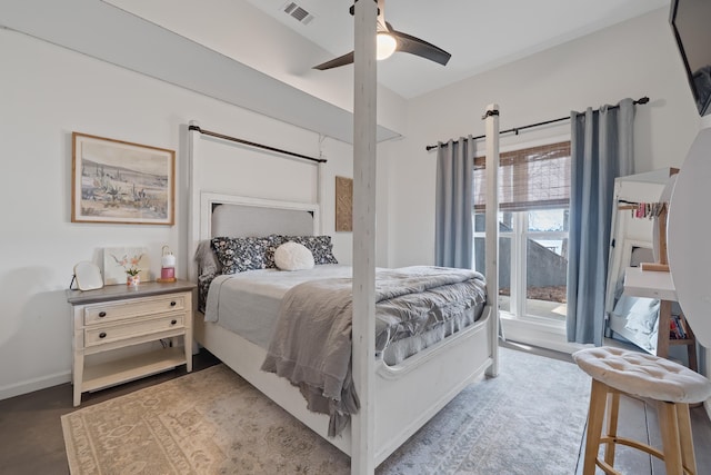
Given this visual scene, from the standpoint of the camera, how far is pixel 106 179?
7.66ft

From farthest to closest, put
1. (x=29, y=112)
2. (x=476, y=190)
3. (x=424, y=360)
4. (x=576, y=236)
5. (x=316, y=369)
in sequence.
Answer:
(x=476, y=190) > (x=576, y=236) > (x=29, y=112) > (x=424, y=360) > (x=316, y=369)

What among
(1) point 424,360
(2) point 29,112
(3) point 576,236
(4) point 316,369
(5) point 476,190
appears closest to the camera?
(4) point 316,369

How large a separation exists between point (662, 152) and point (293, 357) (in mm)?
3197

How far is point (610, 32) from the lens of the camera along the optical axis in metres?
2.63

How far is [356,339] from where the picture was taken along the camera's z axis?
1.25 meters

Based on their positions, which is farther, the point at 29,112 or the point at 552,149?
the point at 552,149

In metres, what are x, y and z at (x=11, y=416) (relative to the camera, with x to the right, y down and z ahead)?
(-2.04, 1.06, 1.77)

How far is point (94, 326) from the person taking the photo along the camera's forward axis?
1.90m

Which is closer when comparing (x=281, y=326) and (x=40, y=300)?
(x=281, y=326)

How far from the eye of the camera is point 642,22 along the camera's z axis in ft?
8.16

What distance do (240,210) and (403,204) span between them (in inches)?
85.0

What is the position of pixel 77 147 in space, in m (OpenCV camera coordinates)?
(-2.05, -0.66, 2.20)

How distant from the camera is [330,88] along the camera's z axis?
3033 millimetres

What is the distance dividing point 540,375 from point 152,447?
2.63 metres

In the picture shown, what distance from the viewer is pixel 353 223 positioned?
1307mm

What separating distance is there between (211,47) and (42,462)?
2.63 m

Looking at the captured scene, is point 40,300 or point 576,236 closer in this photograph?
point 40,300

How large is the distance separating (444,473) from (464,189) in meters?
2.72

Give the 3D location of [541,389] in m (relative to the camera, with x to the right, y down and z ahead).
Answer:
(1.33, 1.09, 2.13)

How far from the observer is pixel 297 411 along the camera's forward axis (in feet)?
5.13

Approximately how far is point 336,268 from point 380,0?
2.10 meters

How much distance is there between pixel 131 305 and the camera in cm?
204
